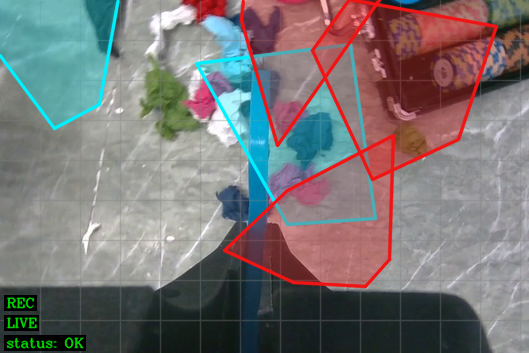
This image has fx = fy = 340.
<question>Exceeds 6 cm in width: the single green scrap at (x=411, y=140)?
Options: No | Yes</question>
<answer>No</answer>
